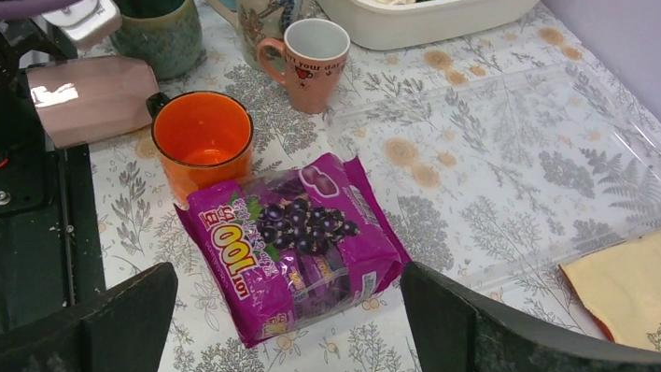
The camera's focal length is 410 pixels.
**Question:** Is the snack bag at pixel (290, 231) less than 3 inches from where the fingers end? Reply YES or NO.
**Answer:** NO

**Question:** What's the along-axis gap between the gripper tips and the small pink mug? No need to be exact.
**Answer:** about 12 inches

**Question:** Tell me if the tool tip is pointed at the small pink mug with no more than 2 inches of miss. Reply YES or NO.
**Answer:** NO

